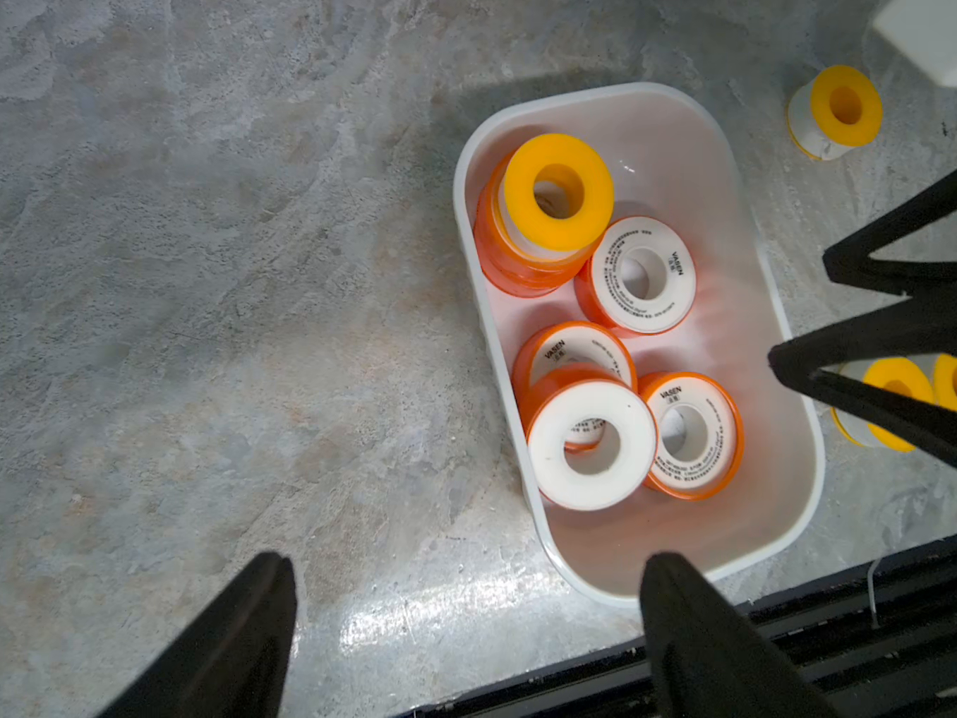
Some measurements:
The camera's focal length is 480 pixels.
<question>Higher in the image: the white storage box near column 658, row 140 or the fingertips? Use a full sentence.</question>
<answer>In the image, the white storage box near column 658, row 140 appears higher than the fingertips.</answer>
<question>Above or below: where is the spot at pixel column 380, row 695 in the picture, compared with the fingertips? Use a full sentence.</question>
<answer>In the picture, the spot at pixel column 380, row 695 is below the fingertips.</answer>
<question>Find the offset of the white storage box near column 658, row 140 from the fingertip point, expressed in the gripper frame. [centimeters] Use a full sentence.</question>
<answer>For the tool tip to get to the white storage box near column 658, row 140, move it 11.9cm right, 3.8cm up and 24.8cm forward.</answer>
